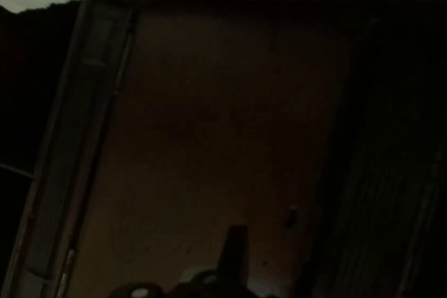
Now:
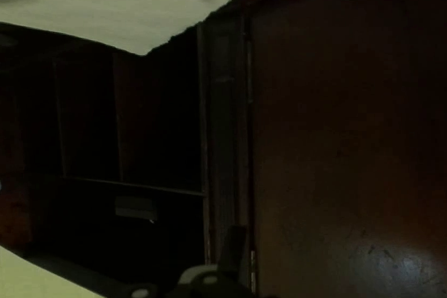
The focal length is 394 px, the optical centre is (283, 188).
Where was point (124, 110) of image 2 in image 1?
out of view
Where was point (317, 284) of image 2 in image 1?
hidden
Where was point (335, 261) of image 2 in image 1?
[155, 274]
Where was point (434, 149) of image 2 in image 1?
[271, 182]
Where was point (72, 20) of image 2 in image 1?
out of view
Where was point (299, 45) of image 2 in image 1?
[178, 53]
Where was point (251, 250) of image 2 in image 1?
[71, 249]
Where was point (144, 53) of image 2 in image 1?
[16, 11]
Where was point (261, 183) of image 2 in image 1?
[102, 178]
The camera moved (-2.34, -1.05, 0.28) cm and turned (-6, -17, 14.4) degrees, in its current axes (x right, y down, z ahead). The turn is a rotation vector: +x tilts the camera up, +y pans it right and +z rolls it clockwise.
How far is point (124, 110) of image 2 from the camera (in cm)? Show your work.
Same point in image 1: out of view, so can't triangulate
Depth ≈ 36.3 cm
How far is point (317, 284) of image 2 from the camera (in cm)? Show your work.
Same point in image 1: hidden, so can't triangulate
Depth ≈ 24.3 cm
